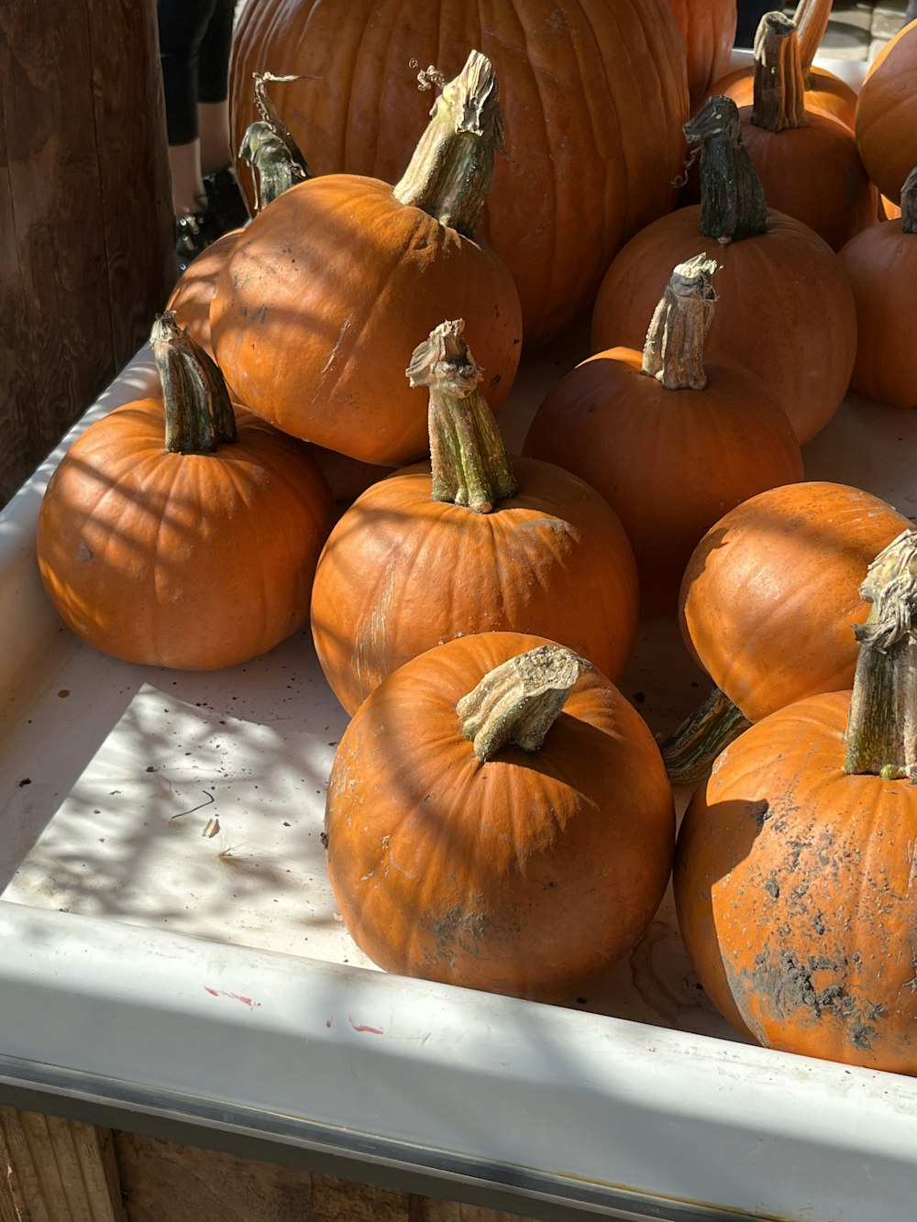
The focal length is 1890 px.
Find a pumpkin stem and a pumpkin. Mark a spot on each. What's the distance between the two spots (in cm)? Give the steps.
Pumpkin stem: at (460, 423), depth ≈ 93.7 cm
Pumpkin: at (369, 287), depth ≈ 99.1 cm
Offset in the image plane ≈ 9.0 cm
Depth offset = 99.1 - 93.7 = 5.4 cm
Total distance = sqrt(offset in the image plane^2 + depth offset^2) = sqrt(9.0^2 + 5.4^2) = 10.5 cm
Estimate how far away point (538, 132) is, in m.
1.19
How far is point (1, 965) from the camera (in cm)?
79.0
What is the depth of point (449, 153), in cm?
100.2
